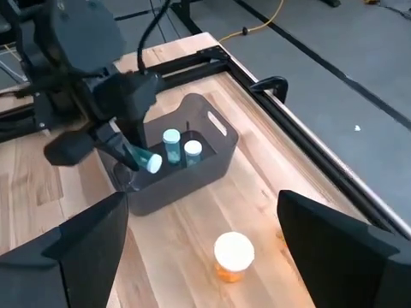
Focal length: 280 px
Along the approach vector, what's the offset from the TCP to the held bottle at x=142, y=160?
23.0 centimetres
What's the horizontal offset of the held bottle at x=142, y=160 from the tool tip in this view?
left: 6.0 centimetres
